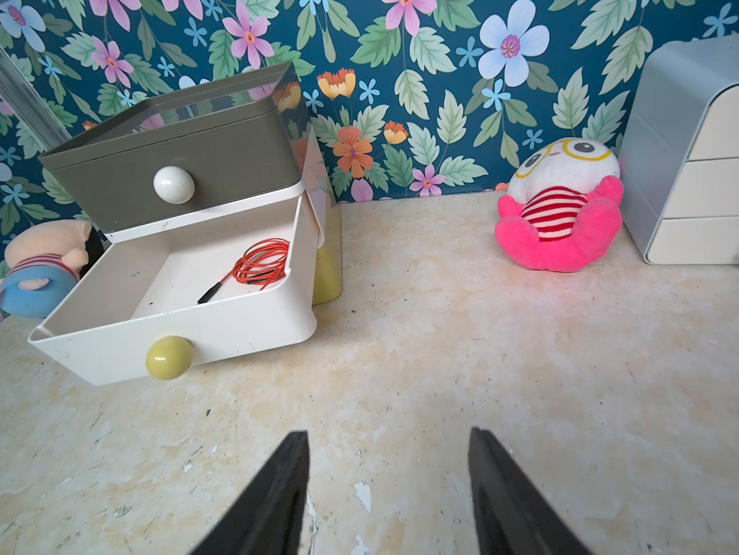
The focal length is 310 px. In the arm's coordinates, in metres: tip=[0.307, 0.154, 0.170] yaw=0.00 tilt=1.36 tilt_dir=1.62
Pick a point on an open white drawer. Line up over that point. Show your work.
Open white drawer: at (228, 332)
Going straight down, the gripper lands: below the image
Error right in the image ≈ -0.128 m
Error up in the image ≈ 0.109 m
Image right, in the arm's axes = (cos(yaw), sin(yaw)) = (cos(0.00), sin(0.00)) = (1.000, 0.000)
Image up, in the arm's axes = (-sin(yaw), cos(yaw)) = (0.000, 1.000)
Move = error right * image right + error up * image up = -0.128 * (1.000, 0.000) + 0.109 * (0.000, 1.000) = (-0.128, 0.109) m
Goal = tip + move = (0.307, 0.154) + (-0.128, 0.109) = (0.179, 0.263) m
Distance to move = sqrt((-0.128)^2 + 0.109^2) = 0.168 m
Lined up to begin with (within 0.02 m)? 0.168 >= 0.02, so no
